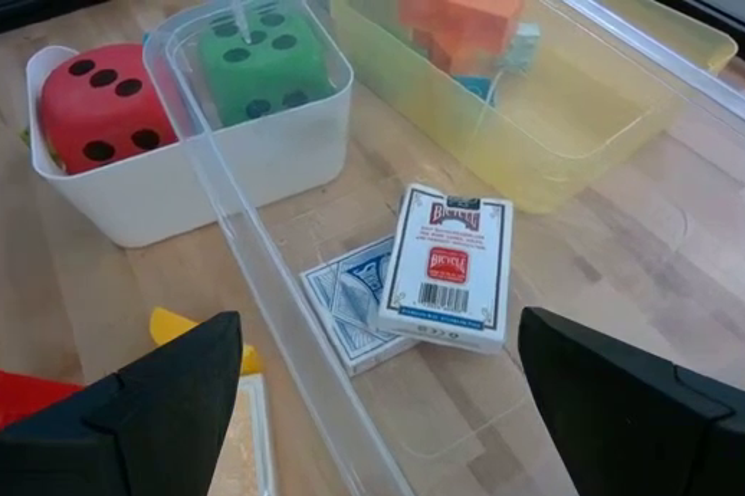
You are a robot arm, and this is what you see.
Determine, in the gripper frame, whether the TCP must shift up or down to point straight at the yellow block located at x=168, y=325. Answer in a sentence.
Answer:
Go down.
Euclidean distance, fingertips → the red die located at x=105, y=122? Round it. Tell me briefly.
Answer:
About 0.25 m.
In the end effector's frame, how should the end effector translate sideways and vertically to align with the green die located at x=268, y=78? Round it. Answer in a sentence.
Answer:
Move 0.06 m left and 0.06 m up.
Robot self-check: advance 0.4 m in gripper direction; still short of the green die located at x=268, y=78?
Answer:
No.
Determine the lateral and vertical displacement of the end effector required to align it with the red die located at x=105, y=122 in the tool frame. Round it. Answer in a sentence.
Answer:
Move the gripper 0.16 m left and 0.03 m up.
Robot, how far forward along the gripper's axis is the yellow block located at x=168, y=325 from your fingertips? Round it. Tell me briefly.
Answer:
Still 0.13 m.
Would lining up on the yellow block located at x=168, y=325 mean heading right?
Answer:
No.
